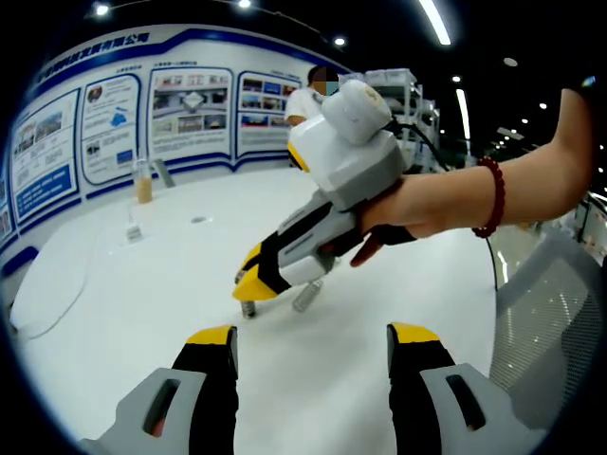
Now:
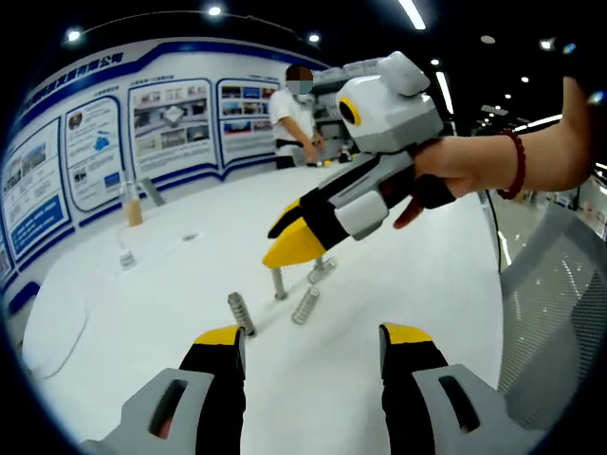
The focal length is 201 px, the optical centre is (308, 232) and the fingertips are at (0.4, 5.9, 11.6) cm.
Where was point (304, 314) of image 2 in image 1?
[305, 302]
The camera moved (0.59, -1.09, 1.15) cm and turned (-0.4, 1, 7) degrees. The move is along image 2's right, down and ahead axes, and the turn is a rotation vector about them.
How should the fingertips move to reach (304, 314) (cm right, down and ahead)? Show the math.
Same point in image 1: (305, 302)
Lens distortion: too large to triangulate
Depth ≈ 21.1 cm
Right of the camera ≈ -0.4 cm
Down from the camera ≈ 9.2 cm
Offset = (right, down, depth) − fingertips = (-0.4, 9.2, 21.1) − (0.4, 5.9, 11.6) = (-0.8, 3.3, 9.5) cm
Between the fingers? no
